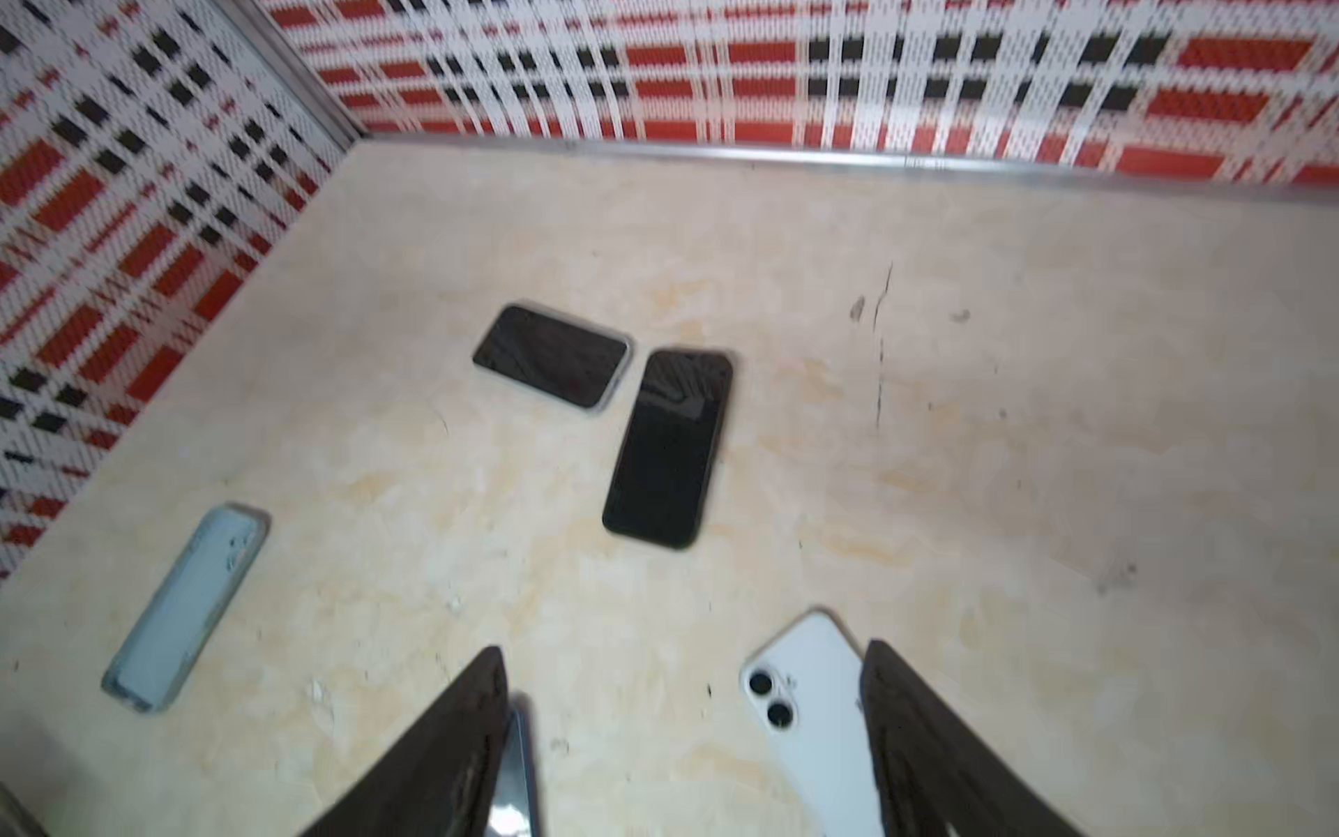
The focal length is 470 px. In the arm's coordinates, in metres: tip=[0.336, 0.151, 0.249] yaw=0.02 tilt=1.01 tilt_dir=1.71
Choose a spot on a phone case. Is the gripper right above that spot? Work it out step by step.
Phone case: at (806, 660)
Going straight down, the gripper lands at: (747, 694)
Gap right in the picture ≈ 0.037 m
Gap up in the picture ≈ 0.016 m
Picture right, in the arm's axes = (cos(yaw), sin(yaw)) = (cos(0.02), sin(0.02)) = (1.000, 0.020)
Picture up, in the arm's axes = (-sin(yaw), cos(yaw)) = (-0.020, 1.000)
Move = gap right · picture right + gap up · picture up = 0.037 · (1.000, 0.020) + 0.016 · (-0.020, 1.000) = (0.037, 0.017) m
Target = tip + move = (0.336, 0.151) + (0.037, 0.017) = (0.373, 0.168) m
Distance to move = √(0.037² + 0.017²) = 0.041 m
Lined up (within 0.02 m)? 0.041 ≥ 0.02, so no
